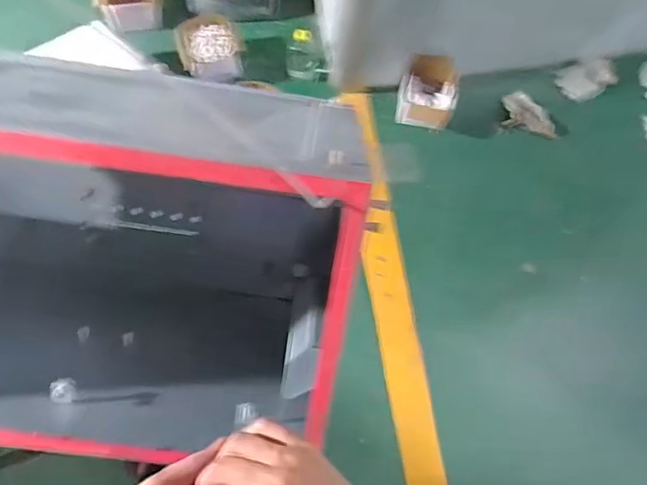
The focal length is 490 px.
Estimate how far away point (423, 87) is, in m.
1.381
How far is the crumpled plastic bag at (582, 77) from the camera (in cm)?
151.9
